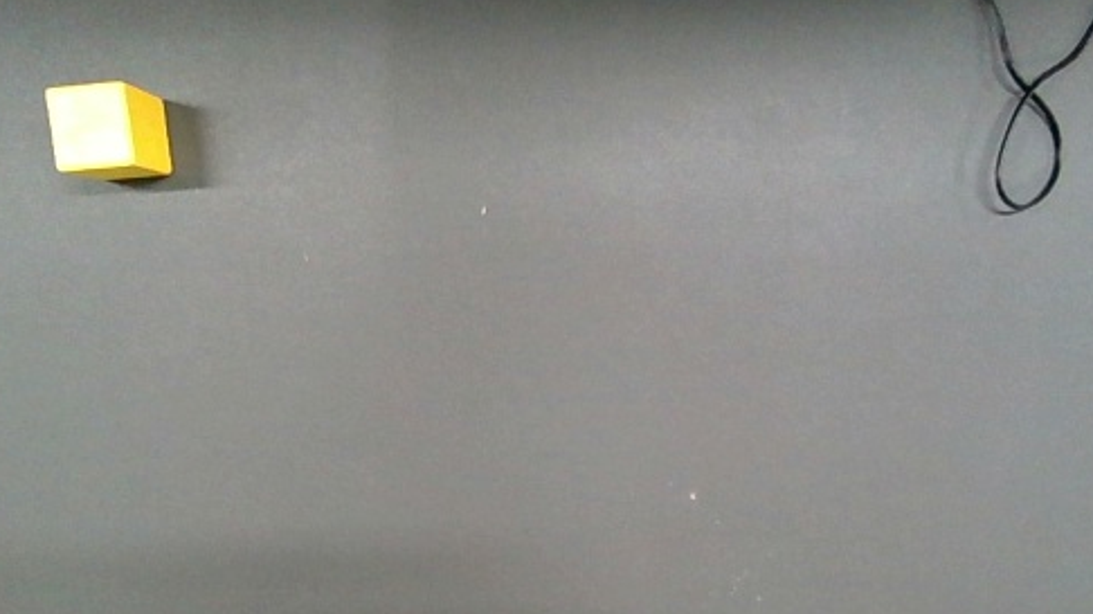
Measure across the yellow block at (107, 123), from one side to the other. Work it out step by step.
True size ≈ 5.5 cm
Edge pixels: (104, 84), (113, 178)
Apparent size = √((113 - 104)² + (178 - 84)²) = 94 px
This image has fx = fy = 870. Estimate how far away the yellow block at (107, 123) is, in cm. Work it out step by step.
Depth = focal length · true size / apparent size = 870 · 5.5 / 94 = 50.9 cm
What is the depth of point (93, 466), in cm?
60.8
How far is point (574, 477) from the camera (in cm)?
59.5
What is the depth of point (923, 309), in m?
0.567
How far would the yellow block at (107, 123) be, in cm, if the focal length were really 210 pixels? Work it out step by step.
Depth = focal length · true size / apparent size = 210 · 5.5 / 94 = 12.3 cm
